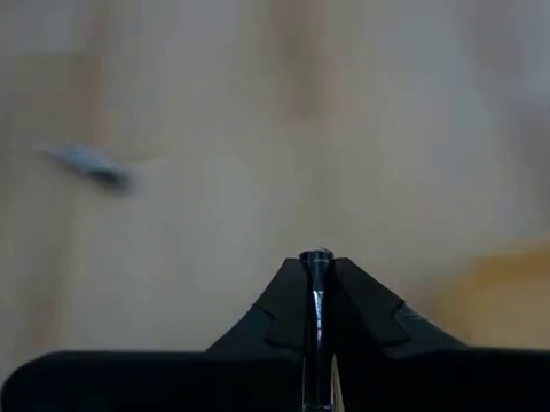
point column 504, row 47 depth - 237 millimetres.
point column 229, row 187 / point column 317, row 89 distance - 79 millimetres.
depth reading for point column 72, row 207 - 178 millimetres.
depth excess of point column 17, row 37 over point column 135, row 342 - 61 millimetres.
